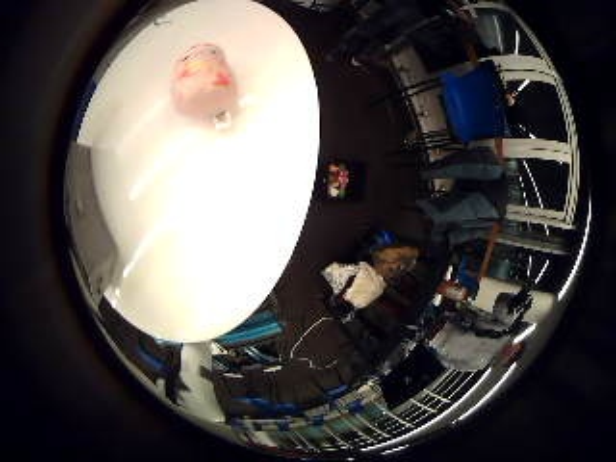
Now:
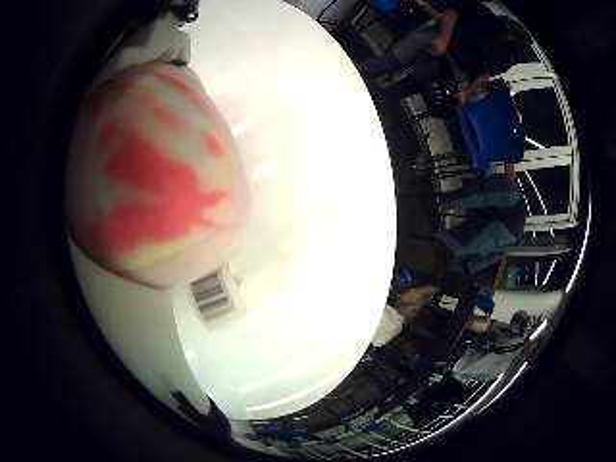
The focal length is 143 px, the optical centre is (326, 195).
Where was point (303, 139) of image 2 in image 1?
[262, 83]
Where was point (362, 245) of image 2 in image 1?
[291, 135]
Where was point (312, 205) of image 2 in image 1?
[263, 110]
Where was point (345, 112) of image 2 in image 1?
[288, 71]
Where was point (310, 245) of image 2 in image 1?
[260, 127]
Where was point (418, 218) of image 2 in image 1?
[406, 190]
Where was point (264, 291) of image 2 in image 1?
[234, 146]
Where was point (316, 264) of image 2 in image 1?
[262, 137]
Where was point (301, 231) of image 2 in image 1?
[256, 120]
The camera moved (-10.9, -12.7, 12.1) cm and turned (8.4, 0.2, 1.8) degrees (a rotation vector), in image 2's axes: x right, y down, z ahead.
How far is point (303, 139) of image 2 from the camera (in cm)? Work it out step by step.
Same point in image 1: (262, 83)
Lens distortion: too large to triangulate
Depth by eye ≈ 12.1 cm
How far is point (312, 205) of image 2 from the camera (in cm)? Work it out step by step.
Same point in image 1: (263, 110)
Lens distortion: too large to triangulate
Depth by eye ≈ 12.3 cm
